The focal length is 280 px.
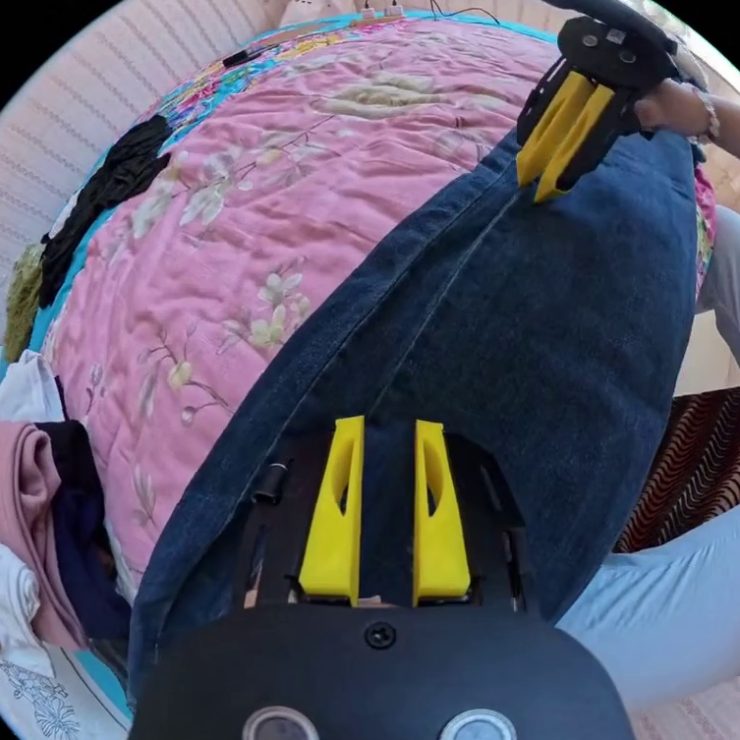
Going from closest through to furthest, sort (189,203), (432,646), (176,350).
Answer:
(432,646) → (176,350) → (189,203)

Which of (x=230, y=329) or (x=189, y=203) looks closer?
(x=230, y=329)

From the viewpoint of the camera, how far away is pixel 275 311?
0.237m

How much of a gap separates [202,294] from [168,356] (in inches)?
2.89

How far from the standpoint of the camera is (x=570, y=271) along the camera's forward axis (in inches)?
7.39

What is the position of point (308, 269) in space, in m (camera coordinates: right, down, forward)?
(-0.056, -0.091, 0.243)

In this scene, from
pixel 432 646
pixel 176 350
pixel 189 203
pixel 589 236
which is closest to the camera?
pixel 432 646

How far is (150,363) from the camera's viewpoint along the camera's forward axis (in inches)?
10.23

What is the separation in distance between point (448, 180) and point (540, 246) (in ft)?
0.382

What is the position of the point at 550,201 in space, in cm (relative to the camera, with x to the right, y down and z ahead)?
(17.0, -17.4, 21.3)

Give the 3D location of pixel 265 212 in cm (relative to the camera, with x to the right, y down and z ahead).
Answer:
(-12.1, -18.4, 28.7)

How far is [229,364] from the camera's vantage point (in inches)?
8.96

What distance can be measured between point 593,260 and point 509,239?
0.079 meters

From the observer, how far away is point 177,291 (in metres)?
0.277

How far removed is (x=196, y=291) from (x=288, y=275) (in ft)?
0.382

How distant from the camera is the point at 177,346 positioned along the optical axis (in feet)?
0.825

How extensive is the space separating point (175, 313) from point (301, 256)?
155mm

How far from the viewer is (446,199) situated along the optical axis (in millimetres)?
231

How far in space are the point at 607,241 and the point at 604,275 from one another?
47 mm

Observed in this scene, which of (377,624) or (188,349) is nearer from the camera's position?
(377,624)

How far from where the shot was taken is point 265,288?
248mm

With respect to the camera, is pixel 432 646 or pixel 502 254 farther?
pixel 502 254

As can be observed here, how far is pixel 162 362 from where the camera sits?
253 millimetres
